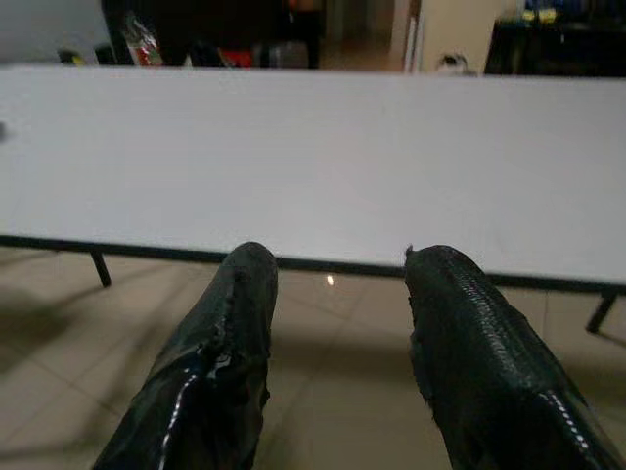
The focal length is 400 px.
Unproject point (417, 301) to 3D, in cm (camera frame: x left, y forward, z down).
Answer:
(-2.3, 8.7, 1.5)

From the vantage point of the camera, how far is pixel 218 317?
0.210ft

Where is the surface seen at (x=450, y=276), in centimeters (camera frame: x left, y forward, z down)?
(-2.7, 7.8, 0.9)

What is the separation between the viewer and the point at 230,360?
6.1 cm

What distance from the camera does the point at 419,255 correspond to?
9.6 centimetres

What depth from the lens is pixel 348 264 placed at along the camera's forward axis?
11.37 inches

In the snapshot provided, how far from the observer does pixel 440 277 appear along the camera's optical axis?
0.262 ft

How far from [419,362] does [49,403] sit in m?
1.071

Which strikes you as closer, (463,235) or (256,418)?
(256,418)

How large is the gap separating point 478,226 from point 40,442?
0.961 meters

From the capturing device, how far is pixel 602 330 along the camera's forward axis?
100.9 centimetres

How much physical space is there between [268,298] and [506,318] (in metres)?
0.047

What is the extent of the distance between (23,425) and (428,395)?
3.511 feet

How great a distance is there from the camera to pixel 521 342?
0.061m

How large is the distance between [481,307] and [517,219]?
29.9 cm

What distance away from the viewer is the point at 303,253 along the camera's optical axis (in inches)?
11.63

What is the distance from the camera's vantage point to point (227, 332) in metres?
0.063

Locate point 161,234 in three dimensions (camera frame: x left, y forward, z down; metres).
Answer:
(0.121, 0.320, 0.002)
